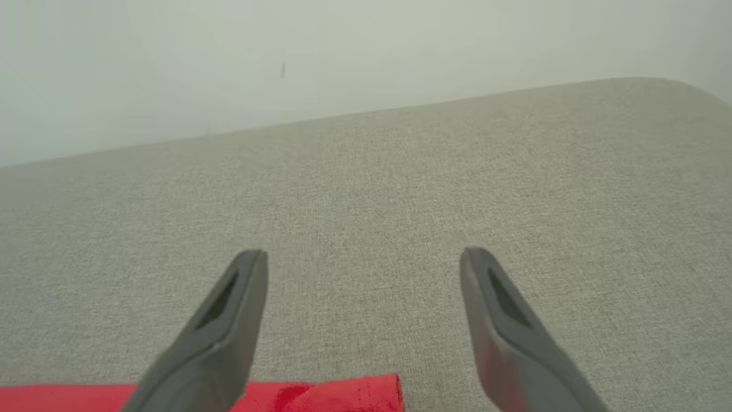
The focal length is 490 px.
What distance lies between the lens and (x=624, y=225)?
0.293 metres

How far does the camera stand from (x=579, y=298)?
252 millimetres

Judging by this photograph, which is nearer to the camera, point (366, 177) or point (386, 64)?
point (366, 177)

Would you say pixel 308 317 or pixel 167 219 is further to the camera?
pixel 167 219

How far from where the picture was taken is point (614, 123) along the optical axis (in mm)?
395

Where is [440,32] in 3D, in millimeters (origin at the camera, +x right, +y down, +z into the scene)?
(88, -205, 571)

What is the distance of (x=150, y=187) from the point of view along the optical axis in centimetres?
38.7

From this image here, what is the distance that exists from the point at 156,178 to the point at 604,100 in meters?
0.396

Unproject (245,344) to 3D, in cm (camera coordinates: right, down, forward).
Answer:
(-2.2, 2.6, 9.0)

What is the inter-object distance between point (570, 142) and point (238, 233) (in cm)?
25.8

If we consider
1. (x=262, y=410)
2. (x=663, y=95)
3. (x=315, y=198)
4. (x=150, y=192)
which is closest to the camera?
(x=262, y=410)

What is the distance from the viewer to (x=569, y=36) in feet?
1.893

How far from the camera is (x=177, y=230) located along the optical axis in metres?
0.333

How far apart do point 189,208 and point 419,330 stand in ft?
0.648

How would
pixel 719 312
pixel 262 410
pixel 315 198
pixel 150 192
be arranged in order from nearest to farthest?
pixel 262 410, pixel 719 312, pixel 315 198, pixel 150 192

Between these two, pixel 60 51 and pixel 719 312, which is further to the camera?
pixel 60 51

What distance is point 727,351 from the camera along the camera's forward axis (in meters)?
0.222

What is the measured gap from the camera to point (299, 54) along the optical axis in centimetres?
58.1

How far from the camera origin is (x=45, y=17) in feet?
1.785

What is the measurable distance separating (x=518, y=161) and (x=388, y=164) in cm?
9.6

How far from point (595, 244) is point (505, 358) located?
0.758 ft

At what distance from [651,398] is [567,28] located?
1.581ft

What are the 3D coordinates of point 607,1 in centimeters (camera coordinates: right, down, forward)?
(28.2, -23.9, 55.5)
